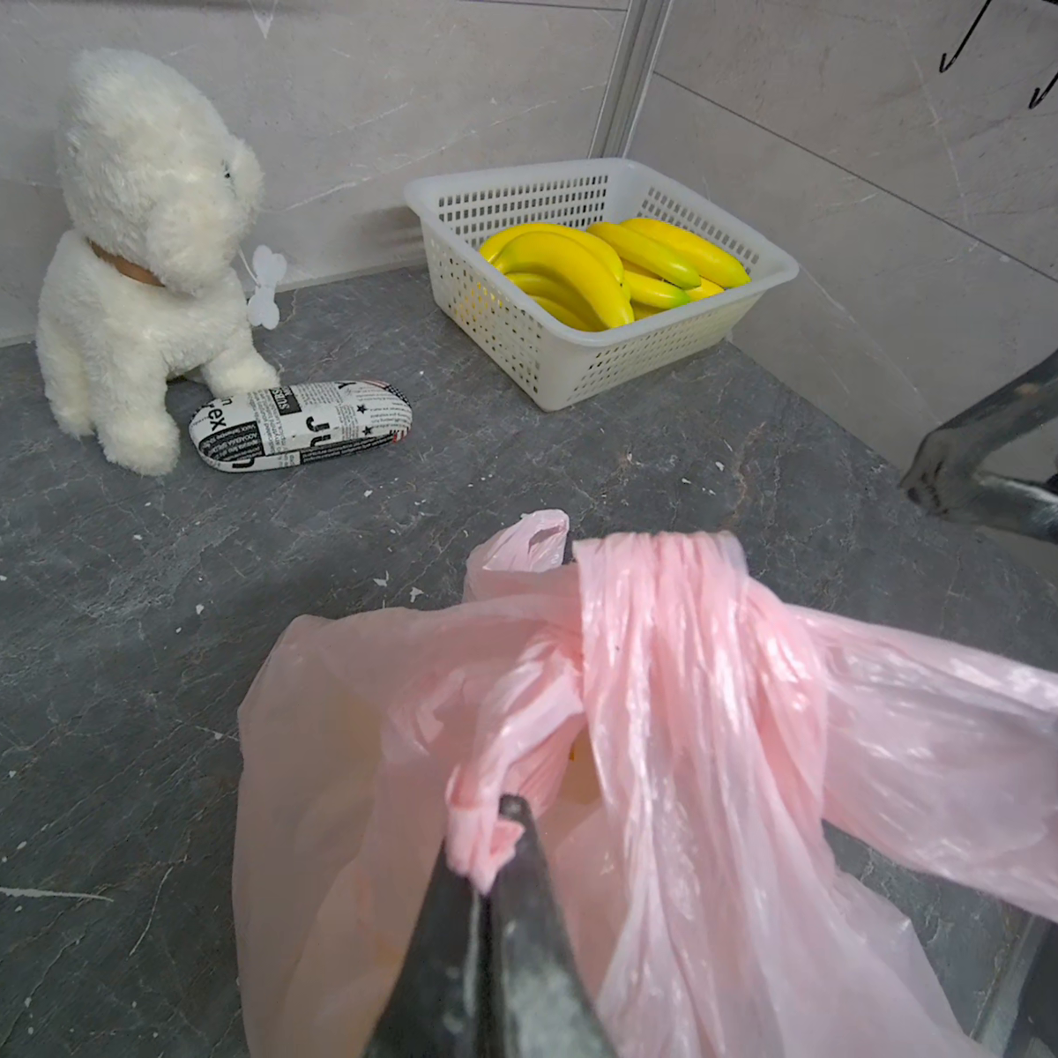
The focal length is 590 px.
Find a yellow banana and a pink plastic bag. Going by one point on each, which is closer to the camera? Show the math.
Yellow banana: at (641, 251), depth ≈ 60.9 cm
Pink plastic bag: at (688, 714), depth ≈ 9.1 cm
Compare the depths: 9.1 < 60.9
Answer: pink plastic bag
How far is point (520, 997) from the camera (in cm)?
5.5
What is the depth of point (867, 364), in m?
0.650
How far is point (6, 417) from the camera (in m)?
0.430
